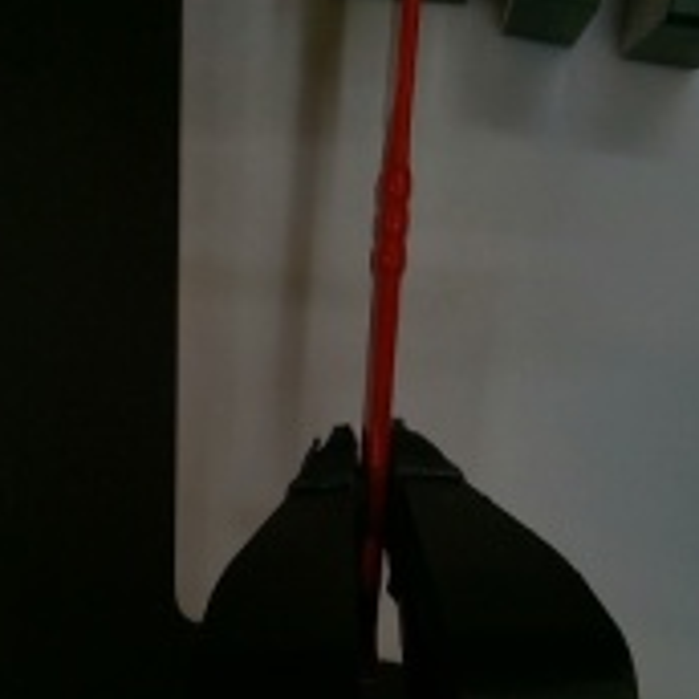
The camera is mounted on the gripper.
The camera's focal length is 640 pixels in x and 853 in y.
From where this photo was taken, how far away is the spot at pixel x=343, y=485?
11.8 cm.

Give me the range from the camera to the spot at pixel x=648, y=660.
19.8 cm.

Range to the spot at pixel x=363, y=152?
19.0 cm.

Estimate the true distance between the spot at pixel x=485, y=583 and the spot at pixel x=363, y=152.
12.5 cm.

